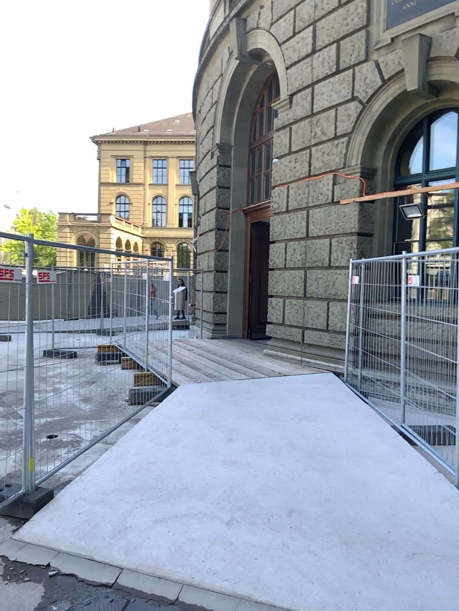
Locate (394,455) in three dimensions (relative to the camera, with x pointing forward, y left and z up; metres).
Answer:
(4.52, -1.47, -1.40)

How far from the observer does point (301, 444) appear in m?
4.72

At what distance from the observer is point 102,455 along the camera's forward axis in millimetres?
4426

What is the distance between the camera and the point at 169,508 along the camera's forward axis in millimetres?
3543

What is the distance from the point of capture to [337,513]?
349 centimetres

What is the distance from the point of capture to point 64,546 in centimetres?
305

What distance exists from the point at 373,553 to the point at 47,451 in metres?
2.99

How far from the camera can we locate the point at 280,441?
477cm

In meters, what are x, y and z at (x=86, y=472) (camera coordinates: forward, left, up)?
(4.09, 1.15, -1.40)

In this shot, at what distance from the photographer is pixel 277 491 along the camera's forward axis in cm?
380

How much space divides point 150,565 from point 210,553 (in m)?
0.36

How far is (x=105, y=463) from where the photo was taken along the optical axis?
13.8ft

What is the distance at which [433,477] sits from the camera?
4.12m

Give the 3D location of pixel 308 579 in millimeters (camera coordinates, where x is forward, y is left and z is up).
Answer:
(2803, -440, -1552)
